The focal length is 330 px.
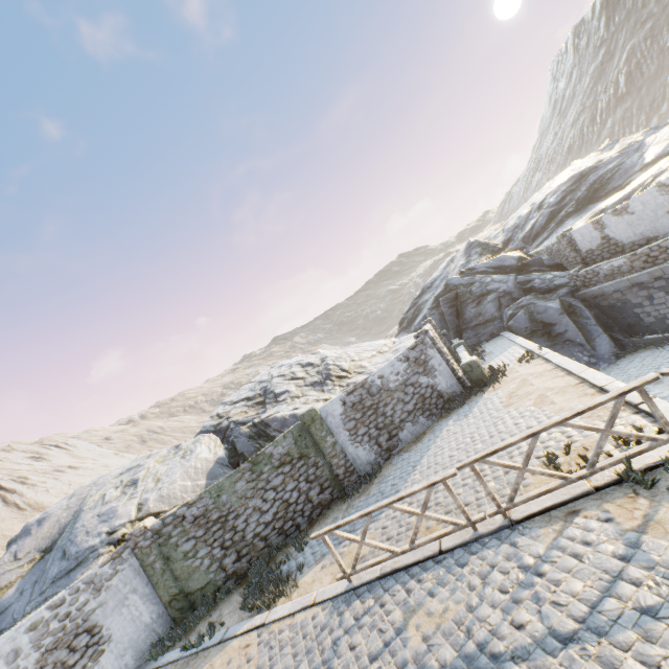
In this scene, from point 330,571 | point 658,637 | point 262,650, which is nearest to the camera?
point 658,637

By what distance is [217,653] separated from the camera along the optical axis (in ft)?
25.3

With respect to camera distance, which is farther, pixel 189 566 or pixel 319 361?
pixel 319 361

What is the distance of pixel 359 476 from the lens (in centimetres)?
1198

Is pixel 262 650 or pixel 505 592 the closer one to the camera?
pixel 505 592

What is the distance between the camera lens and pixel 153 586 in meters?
10.1

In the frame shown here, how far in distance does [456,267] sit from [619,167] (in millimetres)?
13165

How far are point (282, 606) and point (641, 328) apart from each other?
18894 millimetres

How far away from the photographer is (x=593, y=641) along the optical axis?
3.66 m

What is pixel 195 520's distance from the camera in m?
10.7

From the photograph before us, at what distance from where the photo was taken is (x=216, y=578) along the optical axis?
1043 centimetres

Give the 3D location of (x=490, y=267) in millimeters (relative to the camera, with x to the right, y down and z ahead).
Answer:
(10439, -4504, 22344)

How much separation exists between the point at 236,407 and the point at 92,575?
11.8 metres

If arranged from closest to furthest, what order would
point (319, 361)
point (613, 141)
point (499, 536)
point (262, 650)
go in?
point (499, 536)
point (262, 650)
point (319, 361)
point (613, 141)

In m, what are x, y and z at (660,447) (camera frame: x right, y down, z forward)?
(5.26, 1.83, 5.41)

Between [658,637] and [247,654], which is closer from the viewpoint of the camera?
[658,637]

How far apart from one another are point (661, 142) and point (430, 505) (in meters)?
30.7

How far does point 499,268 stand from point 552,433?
16.9 metres

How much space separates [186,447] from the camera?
15672 millimetres

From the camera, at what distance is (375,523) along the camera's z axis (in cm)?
877

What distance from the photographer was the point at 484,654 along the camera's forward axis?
4207 millimetres

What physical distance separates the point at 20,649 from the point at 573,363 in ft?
55.7

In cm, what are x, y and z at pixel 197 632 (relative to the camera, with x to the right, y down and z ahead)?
(-378, 820, 920)
